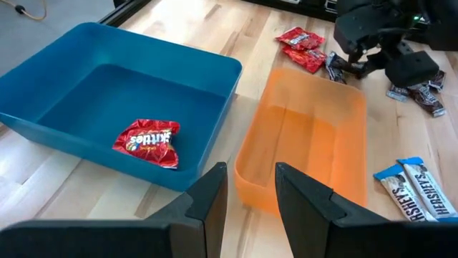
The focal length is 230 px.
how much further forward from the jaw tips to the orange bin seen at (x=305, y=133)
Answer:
21.9 centimeters
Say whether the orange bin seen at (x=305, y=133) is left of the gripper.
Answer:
no
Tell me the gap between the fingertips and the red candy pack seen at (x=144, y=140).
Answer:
21.1 centimeters
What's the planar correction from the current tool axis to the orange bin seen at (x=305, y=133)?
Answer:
right: 9.8 centimeters; down: 6.3 centimeters
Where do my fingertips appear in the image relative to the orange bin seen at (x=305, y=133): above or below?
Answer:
below
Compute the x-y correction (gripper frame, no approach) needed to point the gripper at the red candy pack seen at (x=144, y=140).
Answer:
left: 11.8 centimeters; down: 5.3 centimeters
